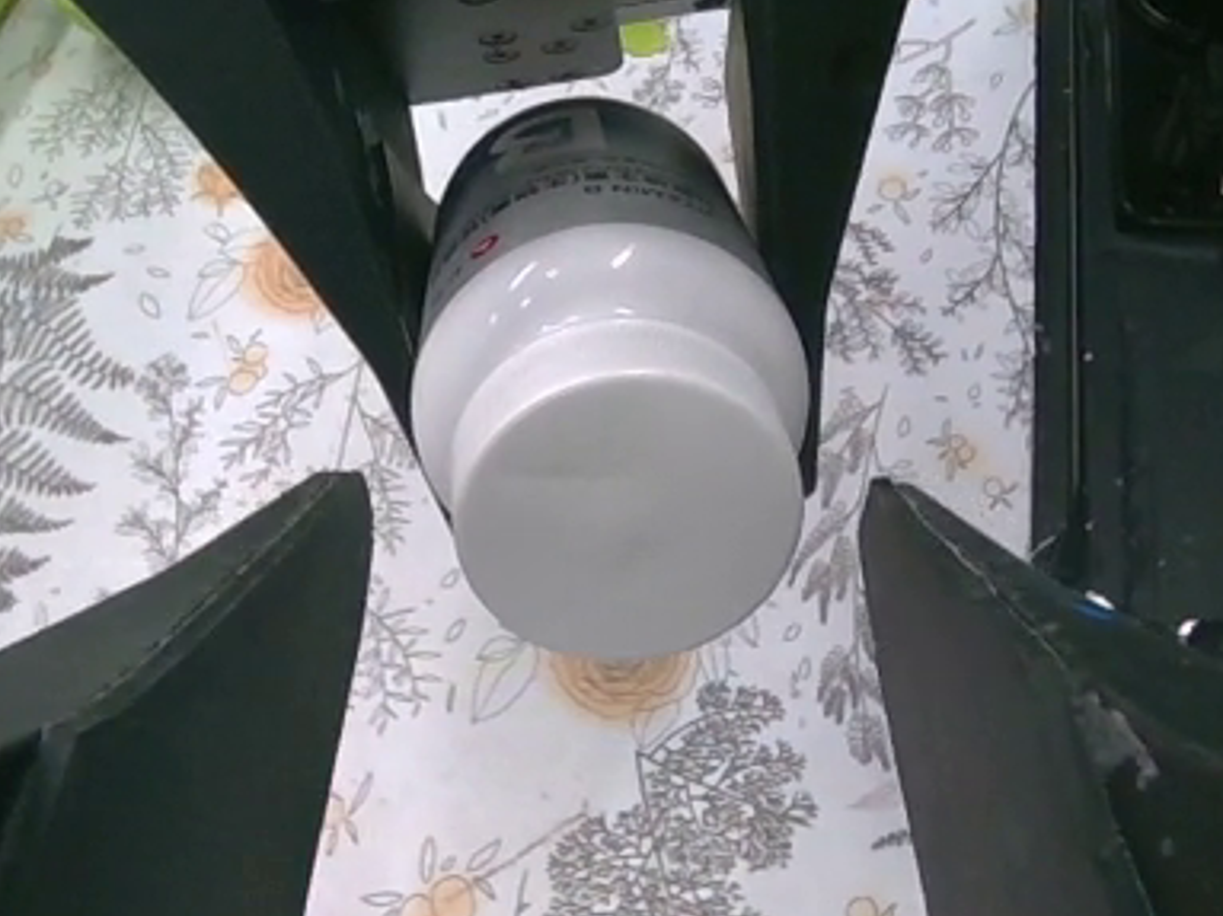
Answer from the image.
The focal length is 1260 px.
<question>how far away is the lid seen at 627,458 from the small white-capped bottle seen at 611,368
Report lengths in inches.</question>
<answer>In the real scene, the small white-capped bottle seen at 611,368 and the lid seen at 627,458 are separated by 0.4 inches, point to point.</answer>
<question>how wide the lid is in inches?</question>
<answer>The lid has a width of 1.5 inches.</answer>
<question>Can you estimate how wide the small white-capped bottle seen at 611,368 actually is in inches?</question>
<answer>From the image, the width of the small white-capped bottle seen at 611,368 is estimated at 1.9 inches.</answer>
